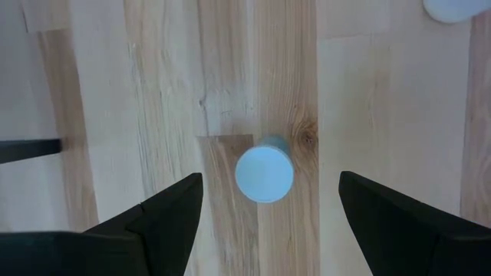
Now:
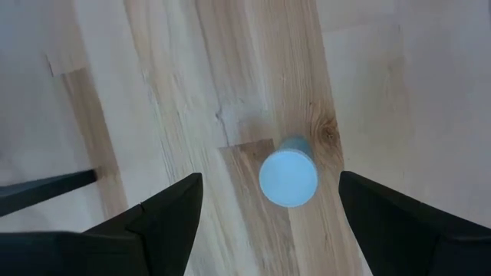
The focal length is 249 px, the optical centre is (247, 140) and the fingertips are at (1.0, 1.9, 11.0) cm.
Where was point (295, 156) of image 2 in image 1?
[274, 153]
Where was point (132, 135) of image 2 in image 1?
[107, 109]
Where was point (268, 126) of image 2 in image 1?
[250, 121]
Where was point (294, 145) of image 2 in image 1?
[274, 143]
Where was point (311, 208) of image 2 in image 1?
[281, 207]
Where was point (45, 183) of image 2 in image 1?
[6, 146]
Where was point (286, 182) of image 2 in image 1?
[262, 178]
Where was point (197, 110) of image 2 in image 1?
[181, 93]
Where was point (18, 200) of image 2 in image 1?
out of view
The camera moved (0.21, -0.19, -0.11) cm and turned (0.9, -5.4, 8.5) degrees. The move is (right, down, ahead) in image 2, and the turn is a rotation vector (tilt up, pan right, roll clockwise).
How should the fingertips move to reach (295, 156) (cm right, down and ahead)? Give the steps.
Same point in image 1: (274, 153)
Lens distortion: small
Without the rotation = (274, 153) rotated by (-0.9, 5.4, -8.5) degrees = (300, 151)
Disparity in x = 300 - 295 = 5 px, too small to triangulate
Estimated depth ≈ 10.9 cm
Right of the camera = (x - centre x) × depth / focal length = (295 - 247) × 10.9 / 249 = 2.1 cm
Down from the camera = (y - centre y) × depth / focal length = (156 - 140) × 10.9 / 249 = 0.7 cm
From the fingertips = (right, down, depth) - fingertips = (2.1, 0.7, 10.9) - (1.0, 1.9, 11.0) = (1.1, -1.2, -0.1) cm
Between the fingers? maybe
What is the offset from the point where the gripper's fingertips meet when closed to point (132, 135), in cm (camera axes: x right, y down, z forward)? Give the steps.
Same point in image 1: (107, 109)
Lens distortion: small
Without the rotation = (107, 109) rotated by (-0.9, 5.4, -8.5) degrees = (134, 133)
Disparity in x = 134 - 132 = 2 px, too small to triangulate
Estimated depth ≈ 19.8 cm
Right of the camera = (x - centre x) × depth / focal length = (132 - 247) × 19.8 / 249 = -9.1 cm
Down from the camera = (y - centre y) × depth / focal length = (135 - 140) × 19.8 / 249 = -0.4 cm
From the fingertips = (right, down, depth) - fingertips = (-9.1, -0.4, 19.8) - (1.0, 1.9, 11.0) = (-10.1, -2.3, 8.8) cm
Between the fingers? no
